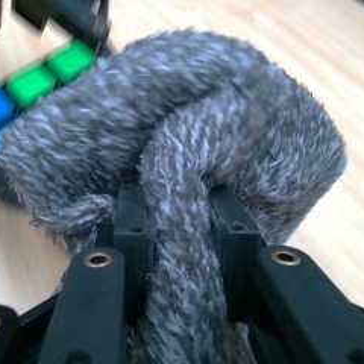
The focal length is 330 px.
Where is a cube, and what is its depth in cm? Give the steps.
Position in the image: (27, 94)
Opposite edges: (13, 96), (49, 72)
Span in the image = √((49 − 13)² + (96 − 72)²) = 43 px
Physical span ≈ 1.7 cm
Depth = focal length × physical span ÷ span in the image = 330 × 1.7 ÷ 43 = 13.0 cm
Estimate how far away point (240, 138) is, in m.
0.091
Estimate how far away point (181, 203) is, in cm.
8.1
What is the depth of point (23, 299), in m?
0.173
